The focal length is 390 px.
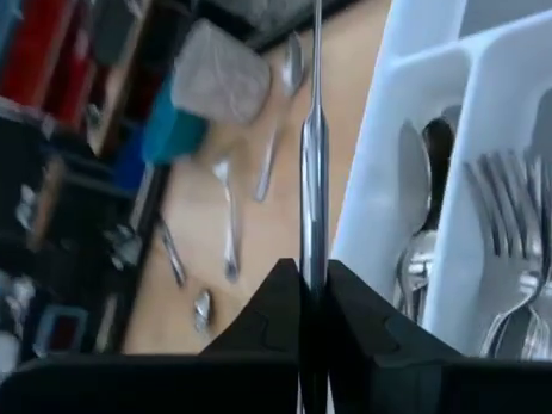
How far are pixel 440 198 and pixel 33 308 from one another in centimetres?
275.4

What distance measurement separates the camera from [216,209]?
506 mm

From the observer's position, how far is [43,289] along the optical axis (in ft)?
2.002

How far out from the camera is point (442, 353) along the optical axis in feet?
0.195

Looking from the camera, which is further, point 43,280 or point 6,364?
point 6,364

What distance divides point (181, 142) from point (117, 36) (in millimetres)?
2646

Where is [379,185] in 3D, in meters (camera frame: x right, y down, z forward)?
(0.061, -0.013, 0.228)

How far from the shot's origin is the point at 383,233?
0.228 meters

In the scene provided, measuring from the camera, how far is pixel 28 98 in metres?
3.268

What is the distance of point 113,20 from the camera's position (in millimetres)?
2730

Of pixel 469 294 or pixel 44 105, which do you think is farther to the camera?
pixel 44 105

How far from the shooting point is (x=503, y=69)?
183 millimetres

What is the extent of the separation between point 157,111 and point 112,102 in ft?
8.056

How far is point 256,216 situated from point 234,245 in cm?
4.9

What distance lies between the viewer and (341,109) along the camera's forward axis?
338 millimetres

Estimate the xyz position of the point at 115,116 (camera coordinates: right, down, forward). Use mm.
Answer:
(-1204, -678, 2863)

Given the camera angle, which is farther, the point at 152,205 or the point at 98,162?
the point at 98,162

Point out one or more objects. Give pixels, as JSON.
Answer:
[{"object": "slim shiny metal utensil", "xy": [314, 134]}]
